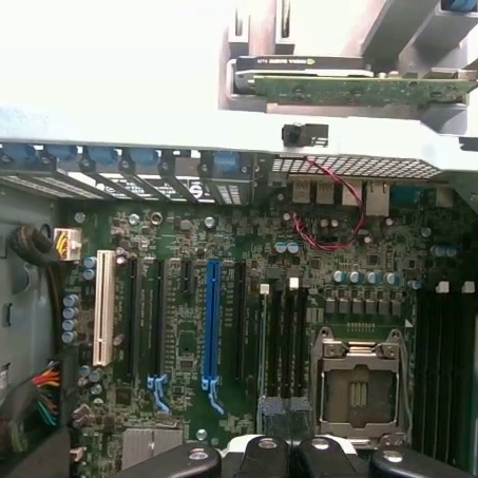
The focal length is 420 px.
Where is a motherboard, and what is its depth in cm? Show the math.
Pixel: (205, 313)
Edges: (67, 344), (415, 325)
Apparent size = √((415 - 67)² + (344 - 325)²) = 349 px
True size ≈ 27.5 cm
Distance from the camera = focal length × true size / apparent size = 420 × 27.5 / 349 = 33.1 cm
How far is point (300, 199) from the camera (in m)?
0.31
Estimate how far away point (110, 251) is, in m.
0.31
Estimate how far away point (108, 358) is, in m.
0.31
